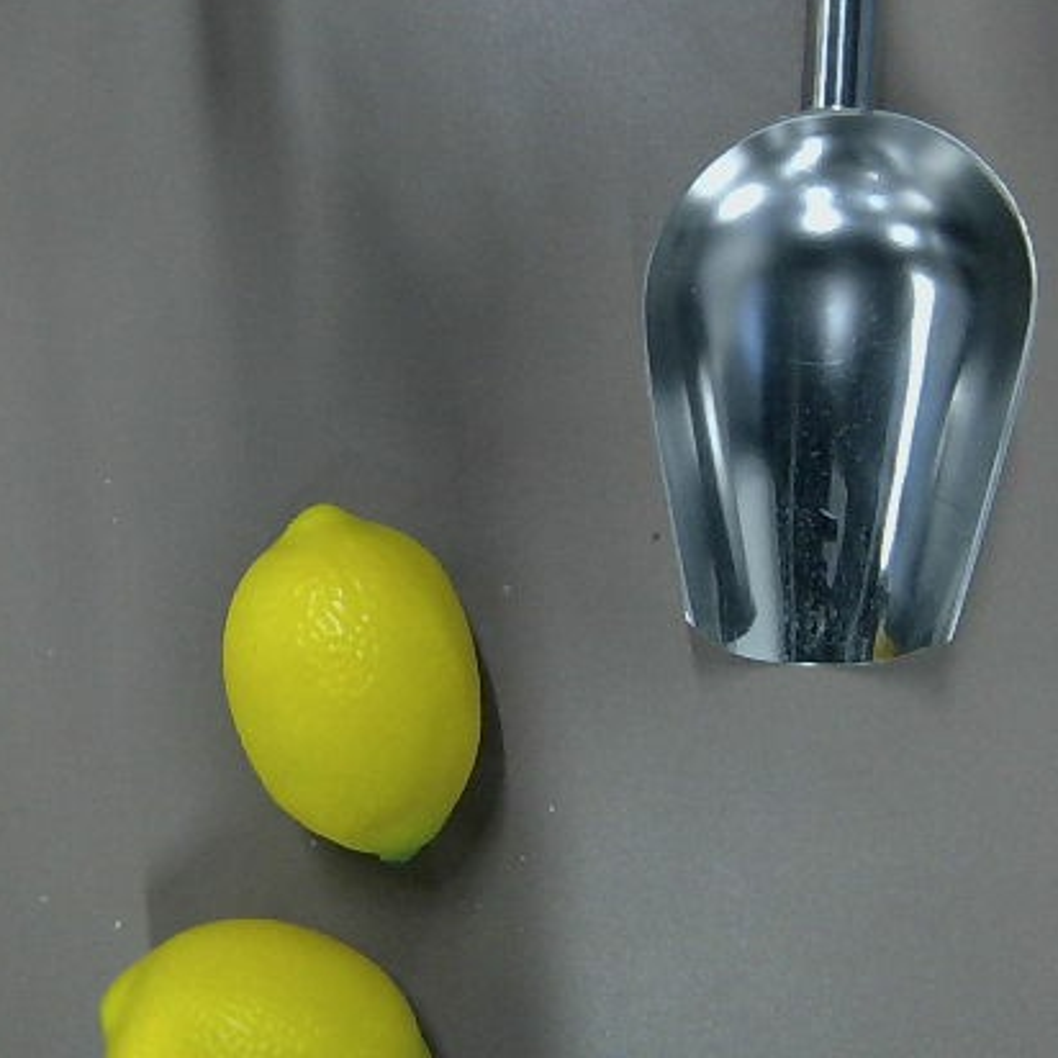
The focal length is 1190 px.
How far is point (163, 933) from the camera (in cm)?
35.4
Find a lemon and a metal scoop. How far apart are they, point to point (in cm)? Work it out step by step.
Lemon: at (353, 674), depth ≈ 28.7 cm
Metal scoop: at (843, 268), depth ≈ 29.7 cm
Offset across the image ≈ 15.7 cm
Depth offset = 29.7 − 28.7 = 1.0 cm
Straight-line distance = √(offset across the image² + depth offset²) = √(15.7² + 1.0²) = 15.7 cm
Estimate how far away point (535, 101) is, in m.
0.352
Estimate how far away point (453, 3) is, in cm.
35.6
